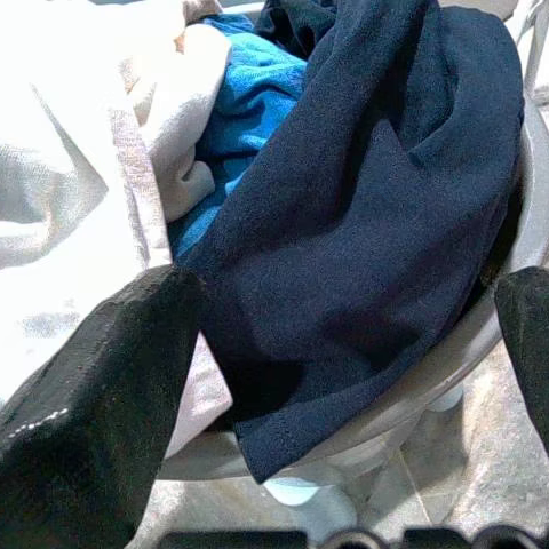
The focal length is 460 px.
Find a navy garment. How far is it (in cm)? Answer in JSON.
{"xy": [345, 251], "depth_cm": 14.6}
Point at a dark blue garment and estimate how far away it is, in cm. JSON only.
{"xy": [259, 94], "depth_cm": 16.7}
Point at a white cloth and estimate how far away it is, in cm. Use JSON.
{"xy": [90, 97], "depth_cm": 13.0}
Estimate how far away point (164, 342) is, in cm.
8.1
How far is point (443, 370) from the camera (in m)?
0.158
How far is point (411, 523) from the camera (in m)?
0.623
